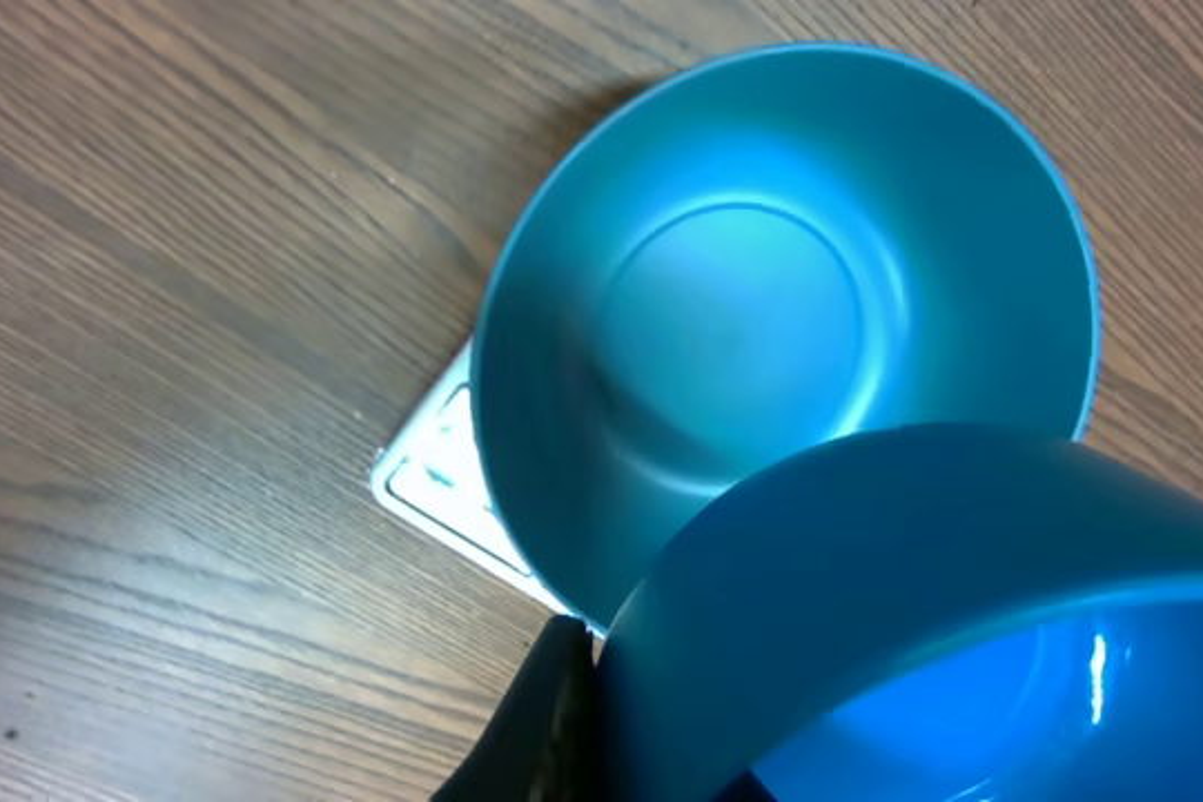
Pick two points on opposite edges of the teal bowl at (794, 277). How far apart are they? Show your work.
Actual size ≈ 15.6 cm
Edge pixels: (475, 419), (1058, 181)
Apparent size = √((1058 − 475)² + (419 − 181)²) = 630 px
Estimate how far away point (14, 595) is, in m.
0.275
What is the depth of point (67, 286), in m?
0.247
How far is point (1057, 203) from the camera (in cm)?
18.0
